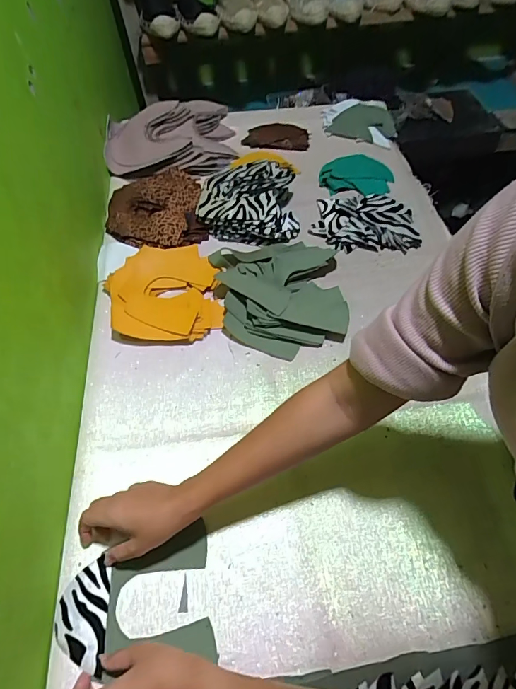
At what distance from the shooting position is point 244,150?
0.859 m

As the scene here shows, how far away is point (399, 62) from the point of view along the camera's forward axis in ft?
3.980

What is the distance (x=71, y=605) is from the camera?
0.434 m

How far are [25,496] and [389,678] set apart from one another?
0.402 m

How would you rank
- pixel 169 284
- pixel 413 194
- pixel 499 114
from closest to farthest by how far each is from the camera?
pixel 169 284 → pixel 413 194 → pixel 499 114

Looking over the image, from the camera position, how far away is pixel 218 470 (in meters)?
0.426

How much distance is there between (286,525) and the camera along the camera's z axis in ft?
1.582

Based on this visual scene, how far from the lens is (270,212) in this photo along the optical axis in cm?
68.6

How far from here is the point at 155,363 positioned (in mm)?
604

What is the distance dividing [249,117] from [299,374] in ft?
2.099

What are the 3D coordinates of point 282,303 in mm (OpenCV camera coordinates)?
(36, -61, 611)

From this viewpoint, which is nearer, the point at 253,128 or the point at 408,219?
the point at 408,219

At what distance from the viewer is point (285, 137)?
2.834 ft

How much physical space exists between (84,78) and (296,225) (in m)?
0.722

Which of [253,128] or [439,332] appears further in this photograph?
[253,128]

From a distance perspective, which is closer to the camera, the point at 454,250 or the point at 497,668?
the point at 454,250

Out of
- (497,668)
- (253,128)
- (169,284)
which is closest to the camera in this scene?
(497,668)

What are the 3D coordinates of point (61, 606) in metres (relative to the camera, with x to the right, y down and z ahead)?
(-0.208, 0.276, 0.432)

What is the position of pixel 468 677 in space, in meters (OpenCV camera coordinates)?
(0.204, 0.323, 0.397)

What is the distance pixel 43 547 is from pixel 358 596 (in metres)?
0.342

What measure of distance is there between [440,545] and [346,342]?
11.05 inches

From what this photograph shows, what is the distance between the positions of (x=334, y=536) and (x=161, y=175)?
2.217 feet

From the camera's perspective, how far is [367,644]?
41.9 cm
